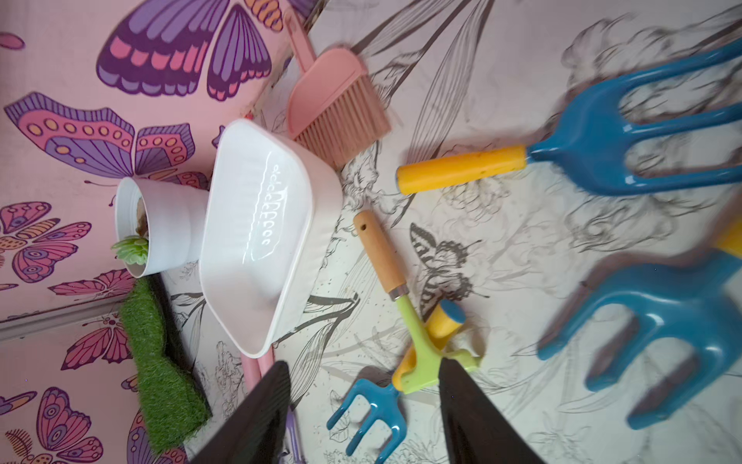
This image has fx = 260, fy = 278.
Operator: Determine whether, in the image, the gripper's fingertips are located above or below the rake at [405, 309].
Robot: Below.
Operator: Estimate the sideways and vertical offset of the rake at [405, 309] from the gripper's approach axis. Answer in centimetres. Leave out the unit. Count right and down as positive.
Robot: [3.6, 8.0]
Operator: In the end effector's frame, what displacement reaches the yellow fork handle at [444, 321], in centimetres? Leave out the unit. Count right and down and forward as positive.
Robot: [6.7, 7.9, 10.4]
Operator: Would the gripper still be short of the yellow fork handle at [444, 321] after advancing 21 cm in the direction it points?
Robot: No.
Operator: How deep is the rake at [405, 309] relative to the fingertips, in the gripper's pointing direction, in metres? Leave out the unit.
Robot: 0.119
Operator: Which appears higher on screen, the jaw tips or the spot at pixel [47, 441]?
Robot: The jaw tips.
